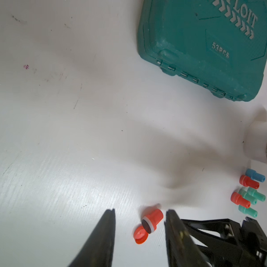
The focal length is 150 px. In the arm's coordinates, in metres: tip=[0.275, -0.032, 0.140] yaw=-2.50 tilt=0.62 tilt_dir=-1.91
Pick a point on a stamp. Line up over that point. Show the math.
Stamp: pixel (153, 218)
Going straight down, the gripper lands at: (93, 160)
Error right in the image ≈ 0.094 m
Error up in the image ≈ -0.109 m
Image right, in the arm's axes = (cos(yaw), sin(yaw)) = (cos(-2.50), sin(-2.50)) = (-0.801, -0.598)
Image up, in the arm's axes = (-sin(yaw), cos(yaw)) = (0.598, -0.801)
Move = error right · image right + error up · image up = 0.094 · (-0.801, -0.598) + (-0.109) · (0.598, -0.801) = (-0.140, 0.031) m
Target = tip + move = (0.275, -0.032) + (-0.140, 0.031) = (0.135, -0.001) m
Distance to move = √((-0.140)² + 0.031²) = 0.143 m
Lined up before moving (within 0.02 m)? 0.143 ≥ 0.02, so no
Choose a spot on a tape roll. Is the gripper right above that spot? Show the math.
Tape roll: pixel (264, 143)
Going straight down, the gripper lands at: (93, 160)
Error right in the image ≈ 0.373 m
Error up in the image ≈ -0.007 m (as if seen from straight overhead; perspective puts the point's pixel above the landing spot)
Image right, in the arm's axes = (cos(yaw), sin(yaw)) = (cos(-2.50), sin(-2.50)) = (-0.801, -0.598)
Image up, in the arm's axes = (-sin(yaw), cos(yaw)) = (0.598, -0.801)
Move = error right · image right + error up · image up = 0.373 · (-0.801, -0.598) + (-0.007) · (0.598, -0.801) = (-0.303, -0.217) m
Target = tip + move = (0.275, -0.032) + (-0.303, -0.217) = (-0.028, -0.249) m
Distance to move = √((-0.303)² + (-0.217)²) = 0.373 m
Lined up (within 0.02 m)? 0.373 ≥ 0.02, so no
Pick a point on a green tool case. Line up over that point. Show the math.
Green tool case: pixel (204, 46)
Going straight down, the gripper lands at: (93, 160)
Error right in the image ≈ 0.137 m
Error up in the image ≈ 0.143 m
Image right, in the arm's axes = (cos(yaw), sin(yaw)) = (cos(-2.50), sin(-2.50)) = (-0.801, -0.598)
Image up, in the arm's axes = (-sin(yaw), cos(yaw)) = (0.598, -0.801)
Move = error right · image right + error up · image up = 0.137 · (-0.801, -0.598) + 0.143 · (0.598, -0.801) = (-0.024, -0.196) m
Target = tip + move = (0.275, -0.032) + (-0.024, -0.196) = (0.251, -0.228) m
Distance to move = √((-0.024)² + (-0.196)²) = 0.197 m
Lined up before moving (within 0.02 m)? 0.197 ≥ 0.02, so no
